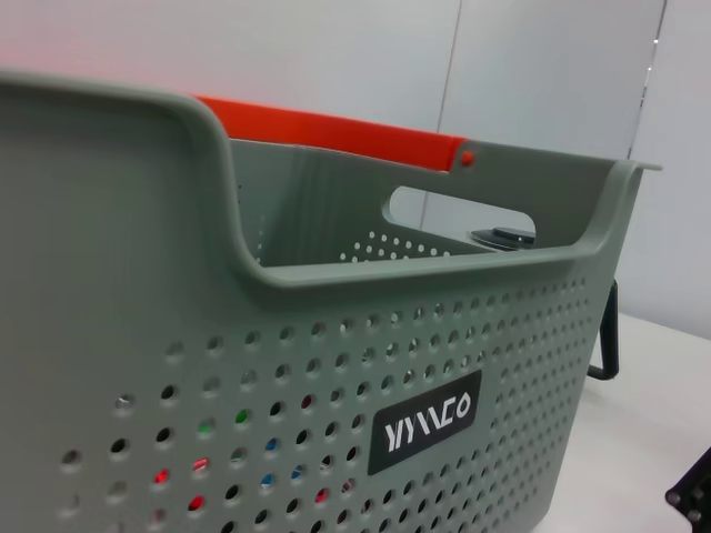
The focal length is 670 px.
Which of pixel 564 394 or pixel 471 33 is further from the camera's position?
pixel 471 33

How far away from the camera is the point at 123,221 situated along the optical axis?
0.129m

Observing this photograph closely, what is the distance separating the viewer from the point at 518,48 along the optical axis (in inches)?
26.43

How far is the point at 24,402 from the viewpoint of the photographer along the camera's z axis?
0.127m

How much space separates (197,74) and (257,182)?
78mm

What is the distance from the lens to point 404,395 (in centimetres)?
20.9

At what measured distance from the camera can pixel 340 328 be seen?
182 millimetres

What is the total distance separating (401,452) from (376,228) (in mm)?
264

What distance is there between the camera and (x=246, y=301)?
0.154 meters

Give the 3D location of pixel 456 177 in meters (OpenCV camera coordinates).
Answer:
(0.068, -0.059, 0.425)

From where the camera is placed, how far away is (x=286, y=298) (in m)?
0.162

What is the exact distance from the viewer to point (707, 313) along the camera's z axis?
85.5cm

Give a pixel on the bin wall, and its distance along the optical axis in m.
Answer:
[332, 365], 0.182 m

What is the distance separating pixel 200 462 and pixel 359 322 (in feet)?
0.179

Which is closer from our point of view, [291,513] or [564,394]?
[291,513]

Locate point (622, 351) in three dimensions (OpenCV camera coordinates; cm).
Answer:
(28.8, 8.5, 71.6)

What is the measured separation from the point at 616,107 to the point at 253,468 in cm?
81.2

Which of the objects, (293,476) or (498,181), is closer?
(293,476)
